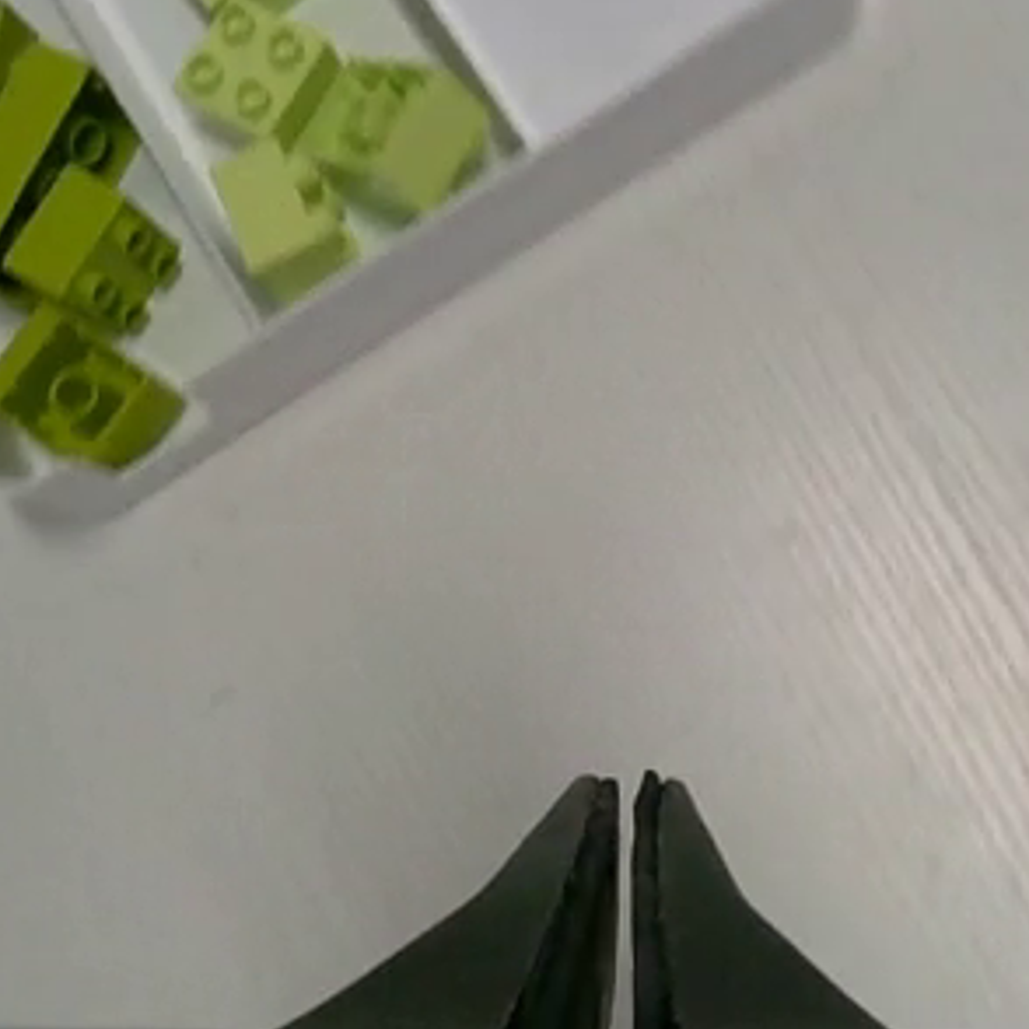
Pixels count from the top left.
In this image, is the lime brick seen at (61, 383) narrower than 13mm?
no

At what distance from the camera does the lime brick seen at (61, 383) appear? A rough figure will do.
approximately 35cm

